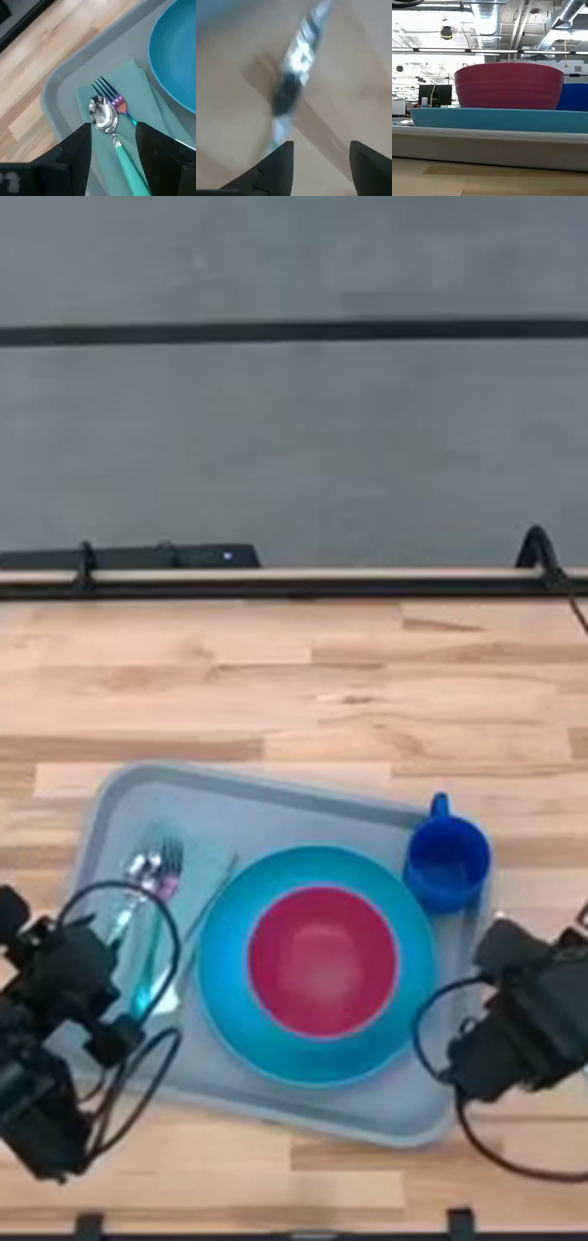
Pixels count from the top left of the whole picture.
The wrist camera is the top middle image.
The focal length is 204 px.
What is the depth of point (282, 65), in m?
0.138
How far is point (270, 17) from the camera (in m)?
0.125
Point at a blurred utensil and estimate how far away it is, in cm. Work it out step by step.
Pixel: (292, 68)
Edge pixels: (280, 66), (308, 76)
Size in the image = √((308 − 280)² + (76 − 66)²) = 30 px
Physical size ≈ 2.2 cm
Depth = focal length × physical size / size in the image = 204 × 2.2 / 30 = 15.0 cm
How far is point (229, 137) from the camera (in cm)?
14.1
